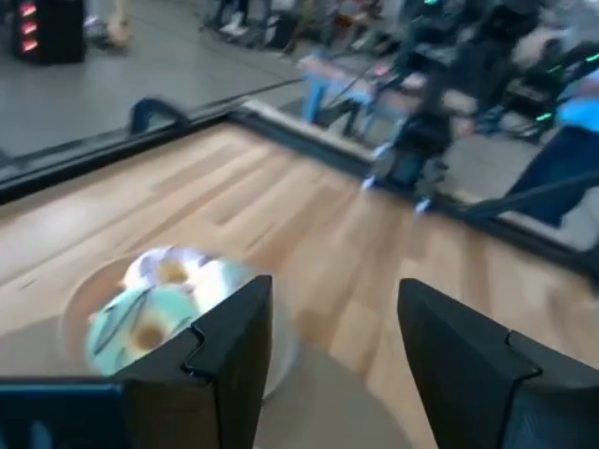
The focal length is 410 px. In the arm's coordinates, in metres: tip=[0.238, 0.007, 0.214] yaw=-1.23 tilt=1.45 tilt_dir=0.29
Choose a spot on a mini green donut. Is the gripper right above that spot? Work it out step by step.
Mini green donut: at (147, 313)
Where the gripper would land: below the picture
Error right in the picture ≈ -0.079 m
Error up in the picture ≈ 0.144 m
Picture right, in the arm's axes = (cos(yaw), sin(yaw)) = (cos(-1.23), sin(-1.23)) = (0.334, -0.942)
Picture up, in the arm's axes = (-sin(yaw), cos(yaw)) = (0.942, 0.334)
Move = error right × picture right + error up × picture up = -0.079 × (0.334, -0.942) + 0.144 × (0.942, 0.334) = (0.109, 0.123) m
Target = tip + move = (0.238, 0.007) + (0.109, 0.123) = (0.347, 0.130) m
Length of the move = √(0.109² + 0.123²) = 0.164 m
Lined up (within 0.02 m)? 0.164 ≥ 0.02, so no
